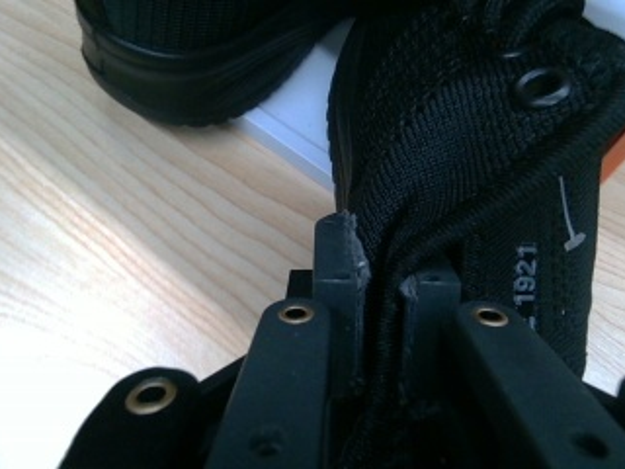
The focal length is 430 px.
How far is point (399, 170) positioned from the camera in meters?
0.09

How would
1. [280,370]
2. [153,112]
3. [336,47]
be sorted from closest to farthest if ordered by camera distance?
1. [280,370]
2. [153,112]
3. [336,47]

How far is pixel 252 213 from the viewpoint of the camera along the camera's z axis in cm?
20.1

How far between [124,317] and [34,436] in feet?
0.17

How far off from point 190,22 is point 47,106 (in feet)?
0.34

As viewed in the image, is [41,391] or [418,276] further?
[41,391]

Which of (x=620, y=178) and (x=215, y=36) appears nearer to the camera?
(x=215, y=36)

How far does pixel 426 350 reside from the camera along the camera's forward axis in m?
0.08

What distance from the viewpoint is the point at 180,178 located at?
207mm

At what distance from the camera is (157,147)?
0.700 ft

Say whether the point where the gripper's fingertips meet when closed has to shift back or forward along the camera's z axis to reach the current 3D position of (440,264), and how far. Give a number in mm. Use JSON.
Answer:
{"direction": "back", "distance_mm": 28}

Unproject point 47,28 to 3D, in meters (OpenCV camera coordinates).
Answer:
(-0.146, -0.114, 0.241)

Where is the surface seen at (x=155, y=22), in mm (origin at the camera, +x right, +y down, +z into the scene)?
(-59, -80, 162)

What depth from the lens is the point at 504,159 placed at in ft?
0.27

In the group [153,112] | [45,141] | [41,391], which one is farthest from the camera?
[45,141]

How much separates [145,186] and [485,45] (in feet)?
0.54

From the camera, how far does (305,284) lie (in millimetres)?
93

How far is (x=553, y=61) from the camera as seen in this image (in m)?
0.08

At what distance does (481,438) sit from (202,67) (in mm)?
166

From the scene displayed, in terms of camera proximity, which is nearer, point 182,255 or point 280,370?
point 280,370

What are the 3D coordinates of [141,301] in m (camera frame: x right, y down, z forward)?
(-0.072, 0.029, 0.183)

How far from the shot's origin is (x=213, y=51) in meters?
0.17

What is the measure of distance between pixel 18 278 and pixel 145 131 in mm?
87

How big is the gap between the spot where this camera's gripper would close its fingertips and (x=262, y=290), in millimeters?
85

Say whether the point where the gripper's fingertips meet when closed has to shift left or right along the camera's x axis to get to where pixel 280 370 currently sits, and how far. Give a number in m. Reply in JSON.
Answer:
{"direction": "left", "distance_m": 0.019}

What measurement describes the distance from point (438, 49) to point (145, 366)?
0.511 ft

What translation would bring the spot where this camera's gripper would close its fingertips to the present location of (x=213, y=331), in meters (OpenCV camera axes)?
(-0.055, 0.034, 0.068)
